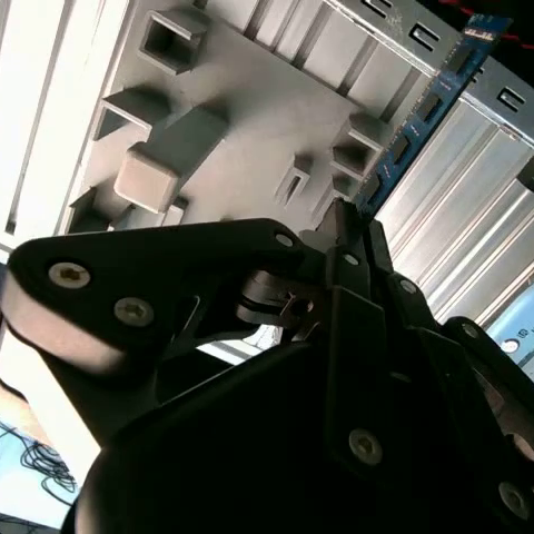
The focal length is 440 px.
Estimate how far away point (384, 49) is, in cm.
31.7
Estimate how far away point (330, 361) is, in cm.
8.1
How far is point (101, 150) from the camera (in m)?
0.356
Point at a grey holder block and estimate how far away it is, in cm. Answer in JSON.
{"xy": [172, 38], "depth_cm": 30.2}
